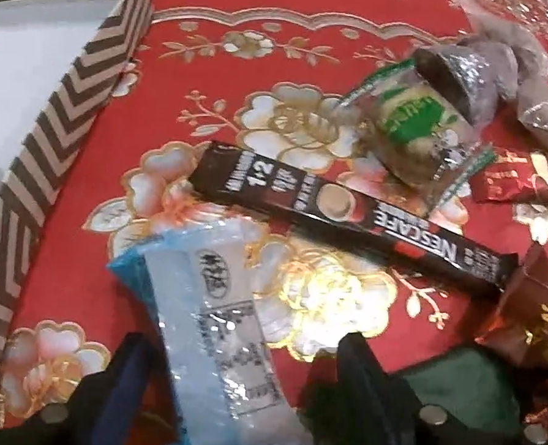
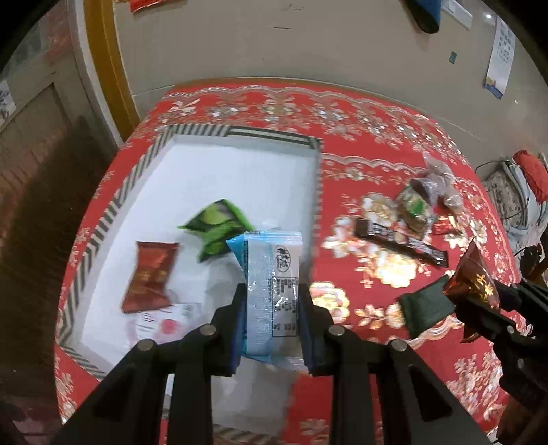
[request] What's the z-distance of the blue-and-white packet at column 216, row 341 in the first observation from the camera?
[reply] about 4.0 in
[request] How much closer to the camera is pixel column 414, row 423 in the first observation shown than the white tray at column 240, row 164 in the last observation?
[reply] 7.5 in
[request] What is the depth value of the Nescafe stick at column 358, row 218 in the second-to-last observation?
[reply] about 5.6 in
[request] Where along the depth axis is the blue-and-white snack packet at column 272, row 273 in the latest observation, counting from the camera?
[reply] about 4.4 in
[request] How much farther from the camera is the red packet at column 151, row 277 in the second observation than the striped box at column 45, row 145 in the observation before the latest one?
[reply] 1.6 in
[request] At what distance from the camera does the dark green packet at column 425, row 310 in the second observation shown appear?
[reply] about 6.9 in
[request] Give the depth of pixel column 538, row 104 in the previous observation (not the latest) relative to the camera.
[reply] about 7.0 in
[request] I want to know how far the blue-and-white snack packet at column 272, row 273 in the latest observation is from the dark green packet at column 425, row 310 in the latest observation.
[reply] about 7.5 in
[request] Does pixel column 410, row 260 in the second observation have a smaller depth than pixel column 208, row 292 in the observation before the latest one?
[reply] no
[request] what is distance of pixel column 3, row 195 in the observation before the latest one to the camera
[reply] about 3.8 in
